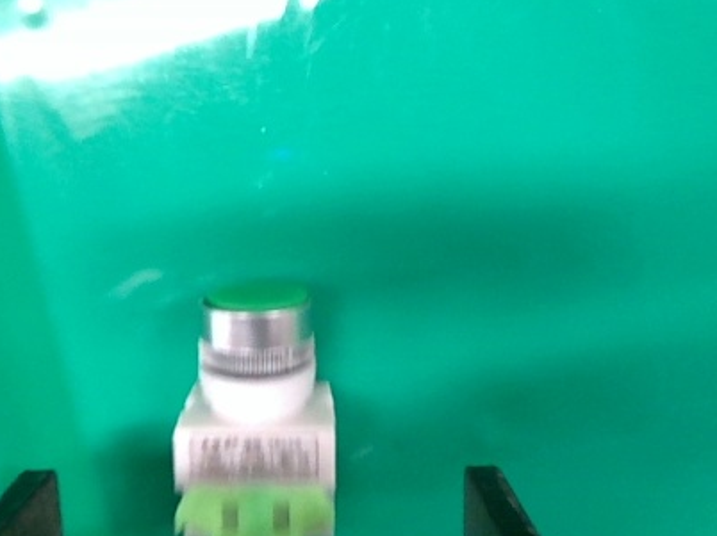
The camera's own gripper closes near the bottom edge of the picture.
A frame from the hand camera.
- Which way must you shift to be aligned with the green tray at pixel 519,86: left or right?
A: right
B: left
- A
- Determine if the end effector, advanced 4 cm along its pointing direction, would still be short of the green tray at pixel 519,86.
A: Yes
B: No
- B
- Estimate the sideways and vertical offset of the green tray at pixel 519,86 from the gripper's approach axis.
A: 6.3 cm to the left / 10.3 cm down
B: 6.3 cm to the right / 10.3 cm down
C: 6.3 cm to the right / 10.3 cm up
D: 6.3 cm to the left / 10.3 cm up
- C
